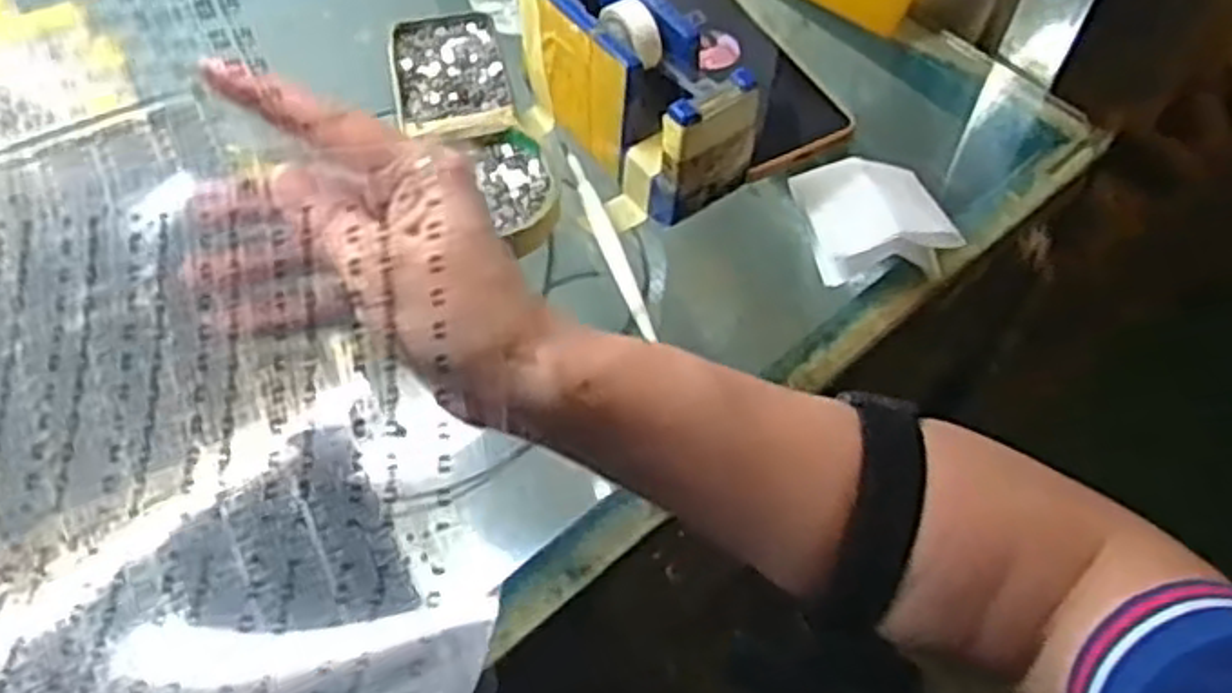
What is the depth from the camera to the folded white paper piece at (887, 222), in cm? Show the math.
Opposite edges: (808, 231), (959, 231)
Real span across the line of sight: about 7.3 cm
Span in the image = 959 - 808 = 151 px
Focal length: about 1030 px
Distance = focal length * real span / span in the image = 1030 * 7.3 / 151 = 49.8 cm
